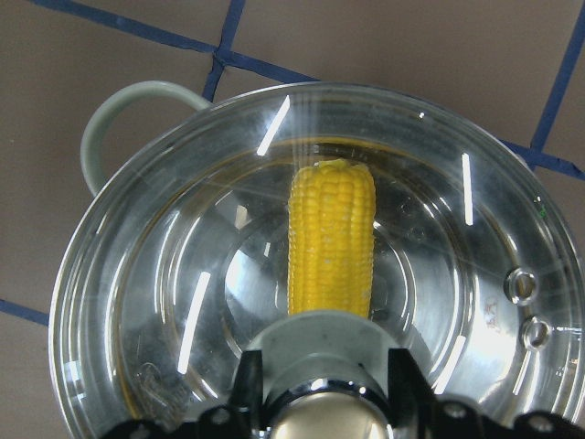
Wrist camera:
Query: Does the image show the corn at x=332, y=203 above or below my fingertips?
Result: Above
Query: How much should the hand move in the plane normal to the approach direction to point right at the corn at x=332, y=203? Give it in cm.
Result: right: 0.8, up: 5.9
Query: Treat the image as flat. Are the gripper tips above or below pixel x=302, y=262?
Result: Below
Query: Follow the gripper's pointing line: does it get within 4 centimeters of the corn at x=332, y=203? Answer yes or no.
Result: No
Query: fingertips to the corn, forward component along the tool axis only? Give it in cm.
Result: 7.1
